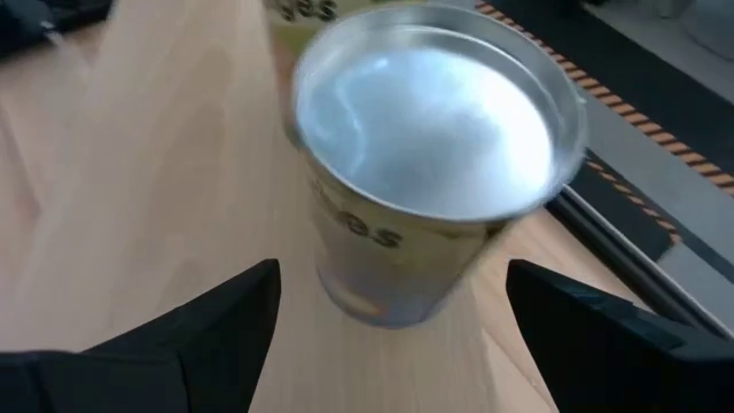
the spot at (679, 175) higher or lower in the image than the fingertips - higher
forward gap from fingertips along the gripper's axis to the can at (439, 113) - 0.6 cm
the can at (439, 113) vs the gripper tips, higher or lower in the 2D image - higher
